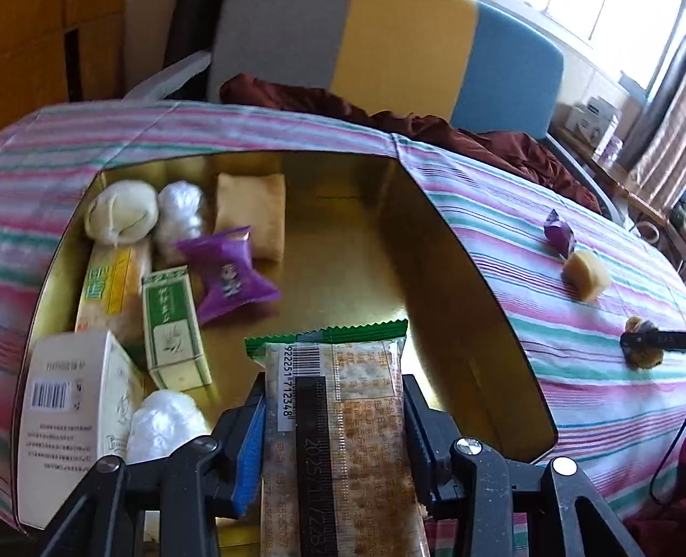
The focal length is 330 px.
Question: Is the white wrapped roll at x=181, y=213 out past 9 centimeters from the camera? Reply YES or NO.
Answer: YES

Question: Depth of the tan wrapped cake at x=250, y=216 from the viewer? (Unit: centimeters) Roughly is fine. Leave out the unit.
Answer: 24

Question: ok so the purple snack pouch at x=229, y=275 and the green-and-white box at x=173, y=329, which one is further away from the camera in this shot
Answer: purple snack pouch

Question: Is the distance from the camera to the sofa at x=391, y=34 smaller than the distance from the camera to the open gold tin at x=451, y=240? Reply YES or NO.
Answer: NO

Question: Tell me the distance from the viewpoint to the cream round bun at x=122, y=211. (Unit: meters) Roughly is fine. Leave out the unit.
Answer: 0.19

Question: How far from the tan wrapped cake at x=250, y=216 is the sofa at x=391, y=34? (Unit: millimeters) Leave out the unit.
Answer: 871

